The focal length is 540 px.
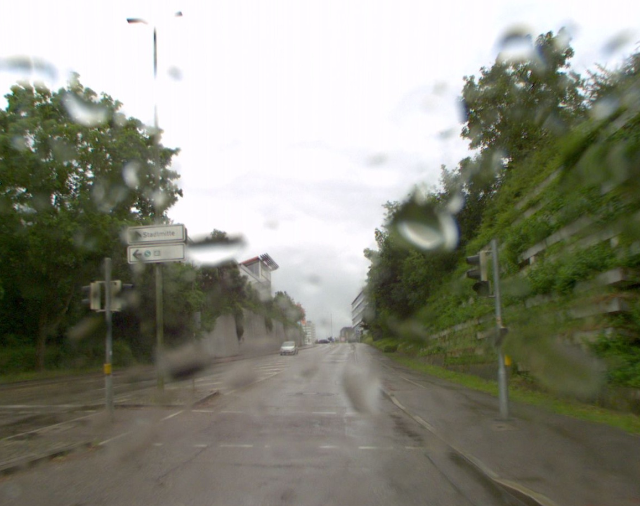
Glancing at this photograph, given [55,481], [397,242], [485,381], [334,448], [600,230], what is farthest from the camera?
[397,242]

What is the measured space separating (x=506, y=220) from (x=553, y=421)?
45.0 ft

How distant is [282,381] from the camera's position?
20.8 m

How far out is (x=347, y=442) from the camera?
8039 millimetres

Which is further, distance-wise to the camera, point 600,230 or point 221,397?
point 221,397

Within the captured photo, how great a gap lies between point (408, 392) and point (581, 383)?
15.2ft

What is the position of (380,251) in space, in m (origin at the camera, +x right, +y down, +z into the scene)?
(4.47, 0.12, 43.86)

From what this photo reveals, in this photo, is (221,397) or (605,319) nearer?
(605,319)

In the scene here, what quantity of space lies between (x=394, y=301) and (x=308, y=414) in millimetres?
32484

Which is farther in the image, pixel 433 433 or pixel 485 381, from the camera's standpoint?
pixel 485 381

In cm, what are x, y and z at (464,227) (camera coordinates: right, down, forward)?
(757, -116, 3061)

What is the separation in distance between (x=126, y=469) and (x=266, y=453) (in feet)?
6.58

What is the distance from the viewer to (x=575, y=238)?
12.8 m

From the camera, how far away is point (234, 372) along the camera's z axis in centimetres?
2729

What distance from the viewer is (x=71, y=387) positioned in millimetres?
19592

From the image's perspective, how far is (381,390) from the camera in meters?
16.3

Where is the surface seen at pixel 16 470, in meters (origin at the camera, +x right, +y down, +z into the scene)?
(-3.62, 2.53, 5.73)

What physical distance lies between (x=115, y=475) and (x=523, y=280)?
1427cm

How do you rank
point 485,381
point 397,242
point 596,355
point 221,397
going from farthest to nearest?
point 397,242, point 485,381, point 221,397, point 596,355

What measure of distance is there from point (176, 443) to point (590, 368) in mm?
8806

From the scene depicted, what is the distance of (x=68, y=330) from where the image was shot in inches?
1171

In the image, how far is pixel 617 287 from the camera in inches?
466

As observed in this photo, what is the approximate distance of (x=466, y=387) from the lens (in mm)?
15647
